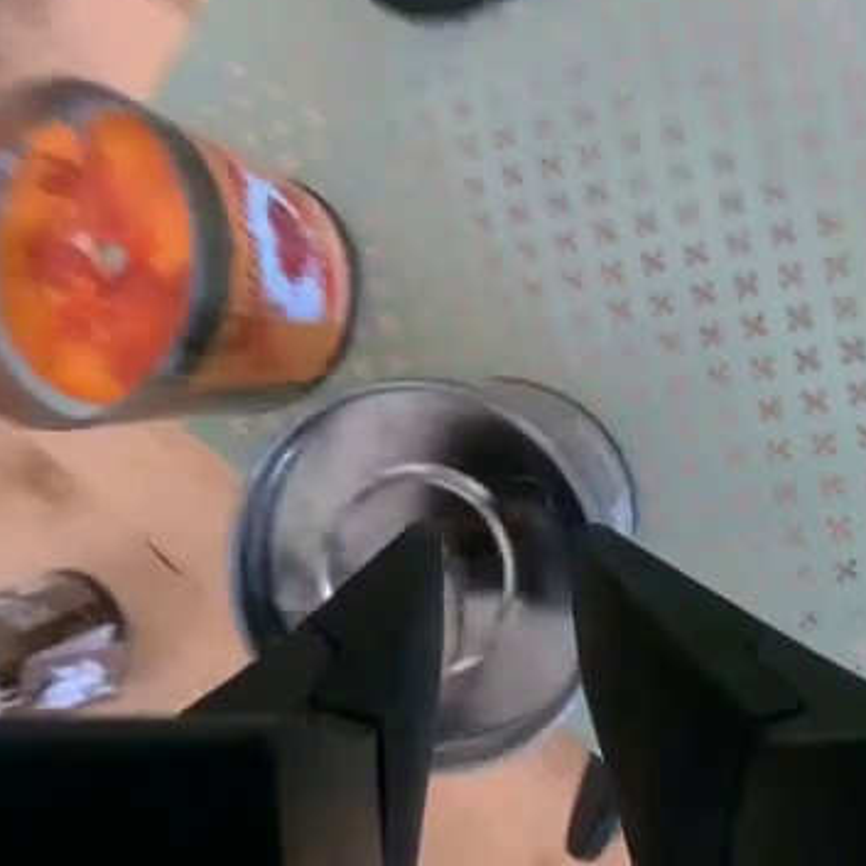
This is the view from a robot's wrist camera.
Right or left — which way should the gripper go to line up with the orange can at 141,266?
Left
Considering only straight-line distance, is the silver tin can at 20,648 more than 200 mm from the gripper's fingertips?
Yes
Which is it for the silver tin can at 20,648 to reach the orange can at 141,266: farther from the camera, or closer to it?
Closer
I need the gripper to get away from the orange can at 141,266. In the image, should it go down or up?
Down
